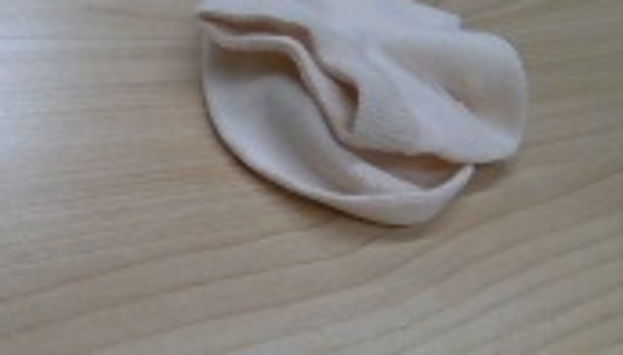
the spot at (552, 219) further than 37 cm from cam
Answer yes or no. no
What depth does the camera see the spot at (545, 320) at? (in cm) 19.2 cm
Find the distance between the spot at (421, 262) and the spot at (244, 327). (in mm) 53 mm
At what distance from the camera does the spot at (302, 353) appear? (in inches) 6.3 in
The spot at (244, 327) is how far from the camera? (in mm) 160 mm
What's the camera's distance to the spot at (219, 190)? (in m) 0.190 m
